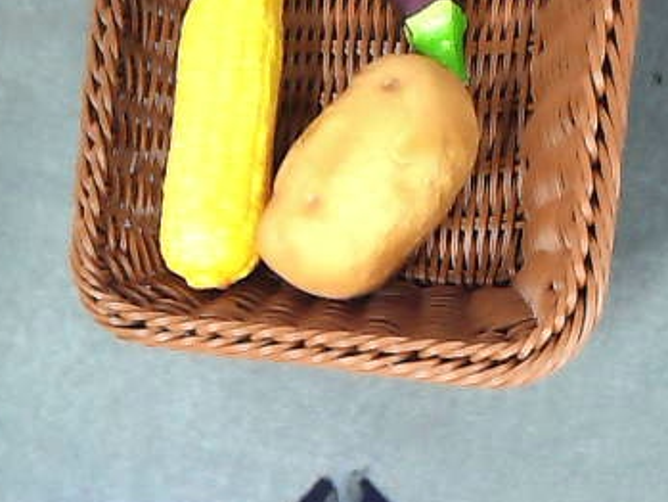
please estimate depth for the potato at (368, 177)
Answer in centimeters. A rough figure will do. 29 centimeters.
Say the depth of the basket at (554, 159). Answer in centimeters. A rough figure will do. 30 centimeters.
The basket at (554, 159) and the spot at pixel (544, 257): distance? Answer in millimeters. 33 millimeters.
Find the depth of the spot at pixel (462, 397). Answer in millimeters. 339 millimeters.
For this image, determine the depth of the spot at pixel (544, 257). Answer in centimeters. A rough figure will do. 30 centimeters.
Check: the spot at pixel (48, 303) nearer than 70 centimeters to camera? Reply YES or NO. YES.
